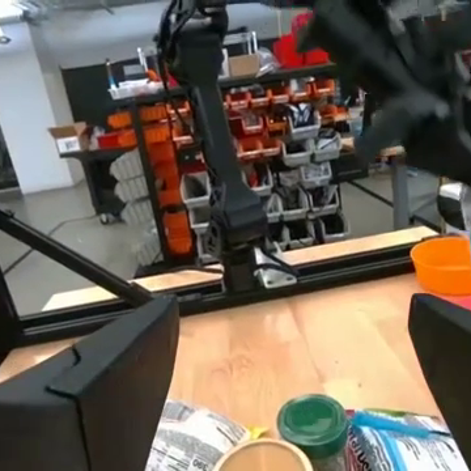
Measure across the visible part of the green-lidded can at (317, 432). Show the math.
Physical size: about 4.1 cm
Edges: (279, 432), (347, 432)
Size in pixels = 347 - 279 = 68 px
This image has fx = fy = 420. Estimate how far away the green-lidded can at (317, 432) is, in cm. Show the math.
Distance from the camera = focal length * physical size / size in pixels = 420 * 4.1 / 68 = 25.3 cm
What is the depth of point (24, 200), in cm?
518.5
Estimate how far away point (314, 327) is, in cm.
56.4
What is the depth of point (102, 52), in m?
4.899
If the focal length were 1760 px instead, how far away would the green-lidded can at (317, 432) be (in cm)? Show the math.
Distance from the camera = focal length * physical size / size in pixels = 1760 * 4.1 / 68 = 106.1 cm
